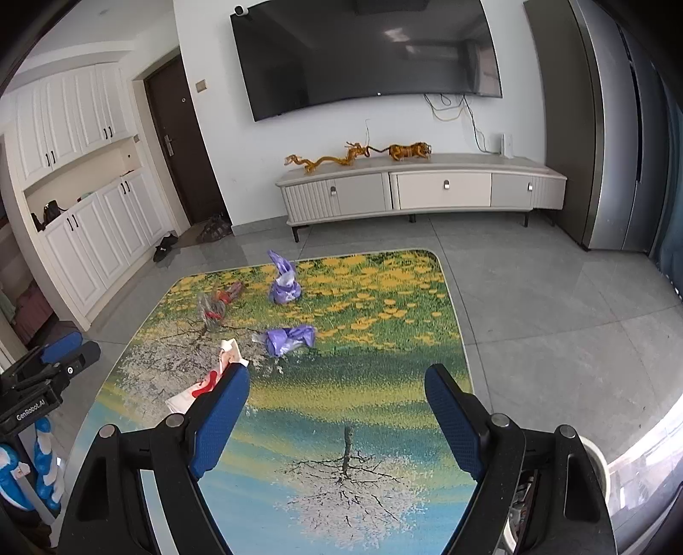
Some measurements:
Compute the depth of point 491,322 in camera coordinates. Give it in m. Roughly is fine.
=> 0.85 meters
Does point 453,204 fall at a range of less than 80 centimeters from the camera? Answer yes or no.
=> no
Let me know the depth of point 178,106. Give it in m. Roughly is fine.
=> 1.73 meters
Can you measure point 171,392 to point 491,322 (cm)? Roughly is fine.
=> 98 centimeters
